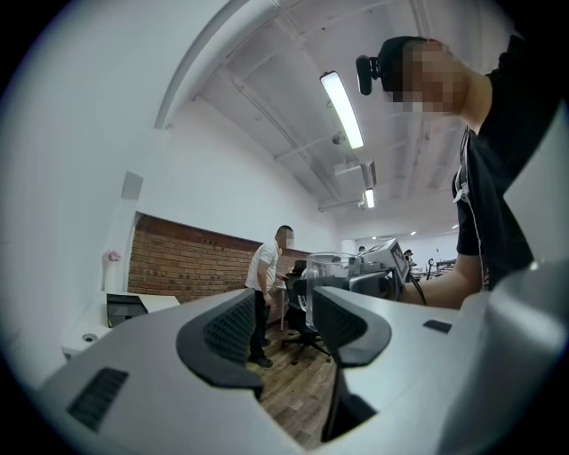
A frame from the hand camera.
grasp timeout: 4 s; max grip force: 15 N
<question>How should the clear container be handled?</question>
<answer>Grip it gently and keep it upright so it doesn't crack or spill.</answer>
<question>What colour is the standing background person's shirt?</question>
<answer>White</answer>
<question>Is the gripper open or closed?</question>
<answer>The gripper is open, with a gap between its jaws.</answer>
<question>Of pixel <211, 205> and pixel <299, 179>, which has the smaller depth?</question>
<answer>Pixel <211, 205></answer>
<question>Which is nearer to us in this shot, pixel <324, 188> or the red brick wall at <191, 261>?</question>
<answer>The red brick wall at <191, 261></answer>
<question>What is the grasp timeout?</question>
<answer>The grasp timeout is 4 s.</answer>
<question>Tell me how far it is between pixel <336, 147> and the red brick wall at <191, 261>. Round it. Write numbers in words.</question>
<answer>Two hundred seventy-one centimetres</answer>
